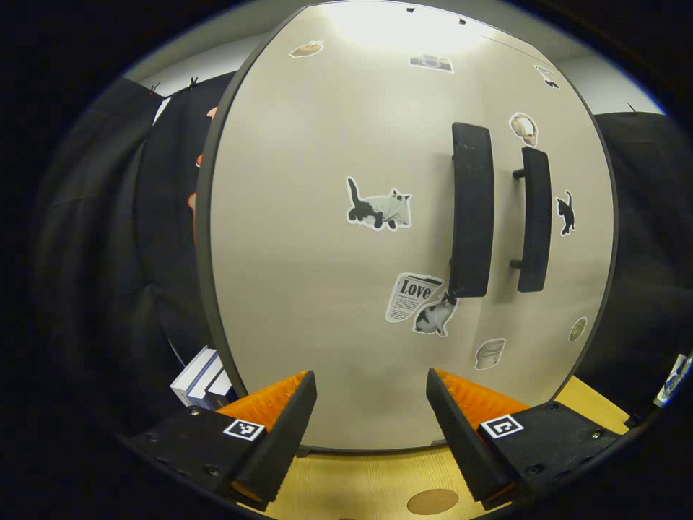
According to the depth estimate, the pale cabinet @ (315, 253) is 7.3 inches from the camera.
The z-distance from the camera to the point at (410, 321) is 7.7 inches.
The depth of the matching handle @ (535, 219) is 5.6 inches.
